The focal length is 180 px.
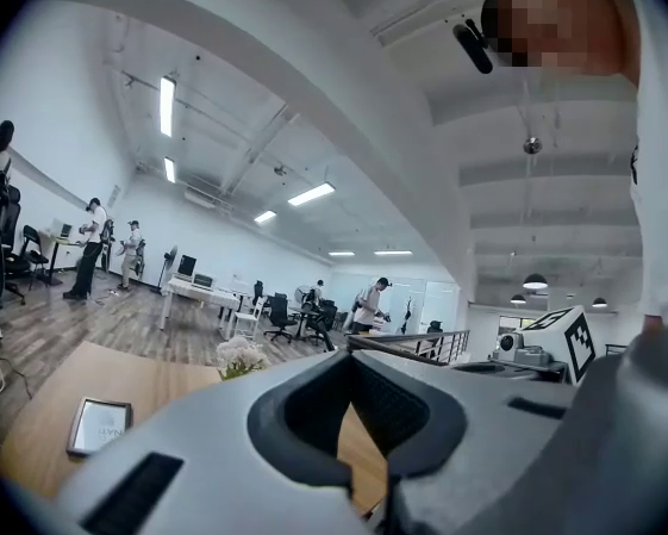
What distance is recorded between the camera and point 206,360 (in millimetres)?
1882

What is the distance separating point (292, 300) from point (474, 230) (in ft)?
19.061

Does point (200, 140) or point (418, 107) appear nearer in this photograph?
point (418, 107)

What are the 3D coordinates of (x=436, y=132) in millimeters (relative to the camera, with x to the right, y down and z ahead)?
(1328, -1786, 1820)

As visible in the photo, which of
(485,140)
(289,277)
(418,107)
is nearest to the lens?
(418,107)

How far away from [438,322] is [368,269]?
277.0 centimetres

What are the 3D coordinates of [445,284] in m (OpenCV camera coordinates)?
(3.245, 0.497, 4.668)

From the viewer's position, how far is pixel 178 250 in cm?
427.1

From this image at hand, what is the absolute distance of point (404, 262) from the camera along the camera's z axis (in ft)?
17.879

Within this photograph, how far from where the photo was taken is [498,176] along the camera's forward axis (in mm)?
2136

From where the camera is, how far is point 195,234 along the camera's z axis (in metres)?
4.589

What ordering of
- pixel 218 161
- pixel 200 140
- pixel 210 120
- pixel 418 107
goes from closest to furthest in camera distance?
1. pixel 418 107
2. pixel 210 120
3. pixel 200 140
4. pixel 218 161

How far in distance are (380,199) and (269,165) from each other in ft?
8.457

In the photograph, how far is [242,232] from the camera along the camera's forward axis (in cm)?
547.6

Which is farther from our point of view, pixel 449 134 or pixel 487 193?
pixel 487 193

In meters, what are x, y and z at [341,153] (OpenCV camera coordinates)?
(0.105, -1.993, 2.812)

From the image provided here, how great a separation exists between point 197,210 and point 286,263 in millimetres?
3330

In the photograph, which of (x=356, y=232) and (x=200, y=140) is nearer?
(x=200, y=140)

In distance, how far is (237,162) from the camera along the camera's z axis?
3.347m

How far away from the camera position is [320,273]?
272.63 inches

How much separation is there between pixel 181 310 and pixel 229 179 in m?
3.351

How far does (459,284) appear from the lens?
3727 millimetres

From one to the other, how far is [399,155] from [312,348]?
3.679 meters
